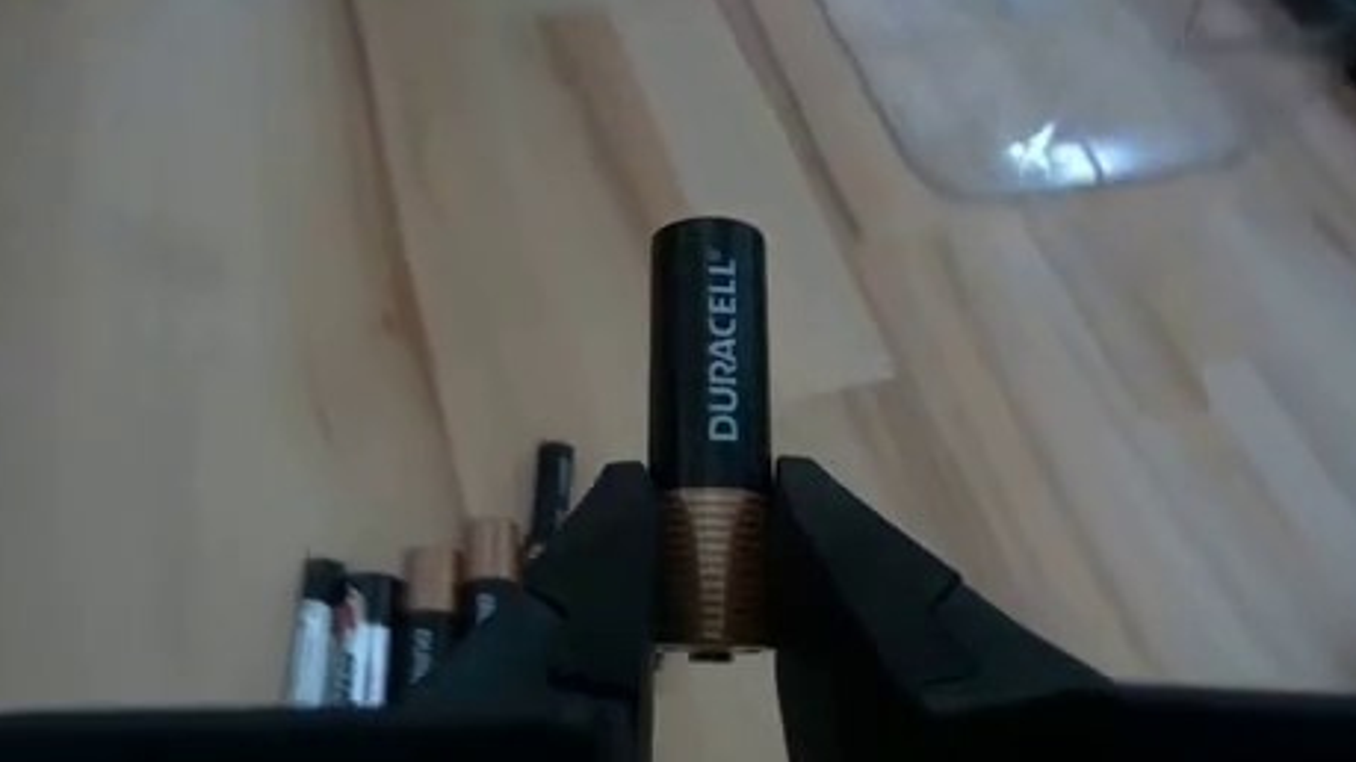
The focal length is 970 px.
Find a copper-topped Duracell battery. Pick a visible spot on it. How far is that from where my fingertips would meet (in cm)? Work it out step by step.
Where the fingertips would meet: at (694, 503), depth ≈ 10.9 cm
Copper-topped Duracell battery: at (707, 438), depth ≈ 10.5 cm
Forward = object depth − fingertip depth = 10.5 − 10.9 = -0.4 cm
Right of the fingertips ≈ 0.1 cm
Down from the fingertips ≈ -0.8 cm
Total distance = √(forward² + right² + down²) = √((-0.4)² + 0.1² + (-0.8)²) = 0.9 cm
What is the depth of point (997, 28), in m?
0.38
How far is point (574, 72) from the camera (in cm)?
34.1
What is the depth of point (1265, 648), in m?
0.25
